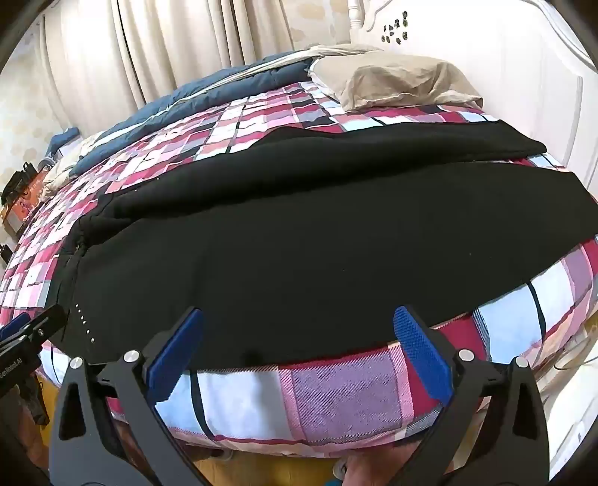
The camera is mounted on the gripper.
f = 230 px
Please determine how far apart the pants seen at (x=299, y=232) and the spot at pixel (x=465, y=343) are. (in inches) Close to 5.8 in.
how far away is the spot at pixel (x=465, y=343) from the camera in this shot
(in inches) Depth: 4.1 in.
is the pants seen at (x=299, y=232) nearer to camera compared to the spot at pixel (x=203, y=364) no
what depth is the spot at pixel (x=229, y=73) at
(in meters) The spot at pixel (x=229, y=73) sits about 0.693 m away.
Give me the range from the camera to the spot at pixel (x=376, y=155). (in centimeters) 21.0 cm or so.
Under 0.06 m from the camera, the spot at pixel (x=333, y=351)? no
